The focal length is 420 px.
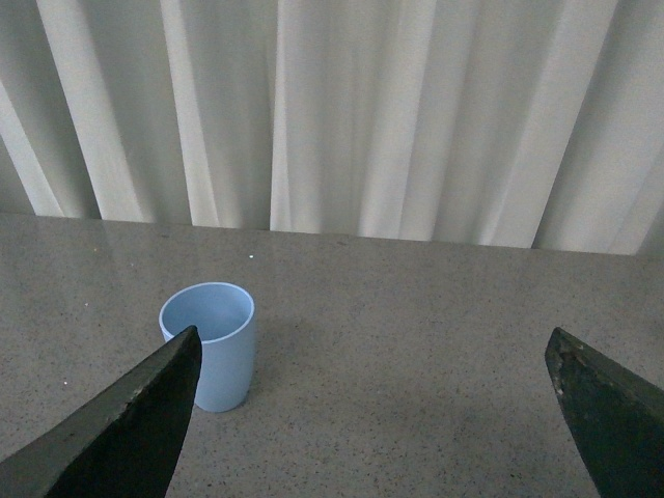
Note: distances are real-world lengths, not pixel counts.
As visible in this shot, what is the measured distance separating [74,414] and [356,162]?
0.60 m

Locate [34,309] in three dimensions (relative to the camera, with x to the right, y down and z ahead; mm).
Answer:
(-370, 68, 510)

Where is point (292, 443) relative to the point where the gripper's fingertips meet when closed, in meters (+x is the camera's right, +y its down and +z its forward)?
(-0.044, 0.145, 0.264)

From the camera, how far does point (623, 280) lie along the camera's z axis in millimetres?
604

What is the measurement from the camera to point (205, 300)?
391 mm

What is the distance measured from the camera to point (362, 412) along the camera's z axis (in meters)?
0.40

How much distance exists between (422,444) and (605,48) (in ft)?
1.73

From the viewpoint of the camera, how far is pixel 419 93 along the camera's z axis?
53.9cm

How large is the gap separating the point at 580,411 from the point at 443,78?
528 mm

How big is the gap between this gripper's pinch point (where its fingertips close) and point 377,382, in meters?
0.35

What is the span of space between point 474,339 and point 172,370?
458mm

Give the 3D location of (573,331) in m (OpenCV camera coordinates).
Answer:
(0.296, 0.093, 0.503)

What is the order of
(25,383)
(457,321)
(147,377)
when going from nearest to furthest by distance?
(147,377)
(25,383)
(457,321)

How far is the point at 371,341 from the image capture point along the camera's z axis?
1.571ft

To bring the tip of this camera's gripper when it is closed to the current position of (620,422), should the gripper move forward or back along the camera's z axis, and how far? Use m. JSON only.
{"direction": "back", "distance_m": 0.024}

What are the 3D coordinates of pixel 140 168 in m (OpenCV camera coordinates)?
(-0.306, -0.139, 0.660)

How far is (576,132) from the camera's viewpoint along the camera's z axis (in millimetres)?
582

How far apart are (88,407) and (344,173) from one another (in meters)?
0.61

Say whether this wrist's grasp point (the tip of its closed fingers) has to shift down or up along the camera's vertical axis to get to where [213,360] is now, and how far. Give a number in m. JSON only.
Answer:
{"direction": "down", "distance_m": 0.064}

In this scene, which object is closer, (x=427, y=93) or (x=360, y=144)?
(x=427, y=93)

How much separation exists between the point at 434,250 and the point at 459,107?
0.22 m

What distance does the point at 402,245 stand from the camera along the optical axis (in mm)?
677

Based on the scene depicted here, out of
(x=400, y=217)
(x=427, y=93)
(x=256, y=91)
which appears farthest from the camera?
(x=400, y=217)

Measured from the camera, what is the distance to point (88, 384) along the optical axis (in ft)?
1.36

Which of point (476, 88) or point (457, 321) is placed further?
point (476, 88)

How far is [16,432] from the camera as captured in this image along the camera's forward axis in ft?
1.20

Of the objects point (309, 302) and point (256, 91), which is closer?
point (309, 302)
